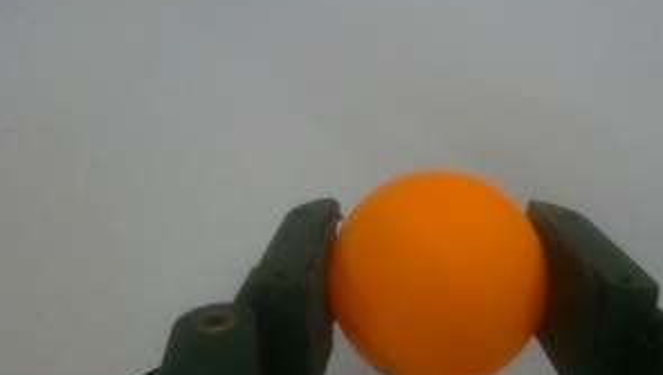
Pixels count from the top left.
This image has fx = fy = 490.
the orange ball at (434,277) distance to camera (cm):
7.3
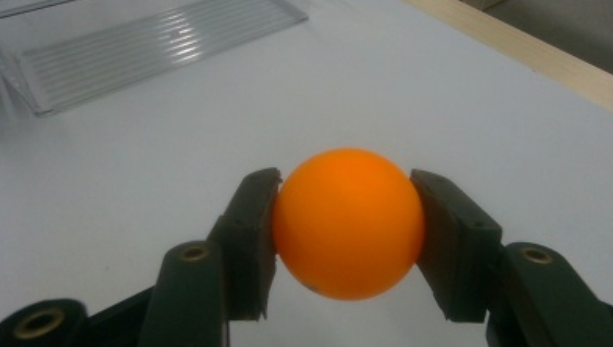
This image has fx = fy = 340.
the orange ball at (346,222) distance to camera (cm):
7.2
